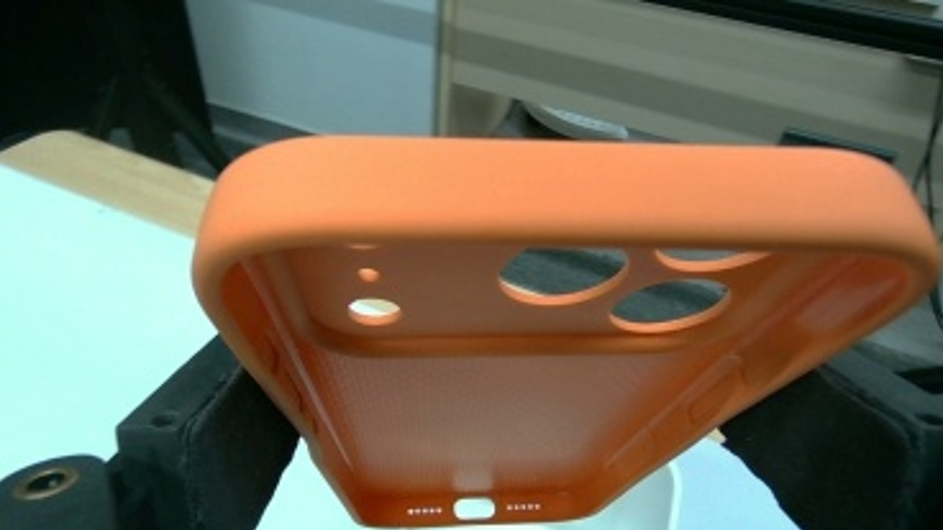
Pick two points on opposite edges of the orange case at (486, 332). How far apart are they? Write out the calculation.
True size ≈ 6.9 cm
Opposite edges: (221, 332), (864, 332)
Size in pixels = 864 - 221 = 643 px
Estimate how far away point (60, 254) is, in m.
0.43
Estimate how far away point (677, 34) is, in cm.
115.6
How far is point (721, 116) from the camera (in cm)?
121.6
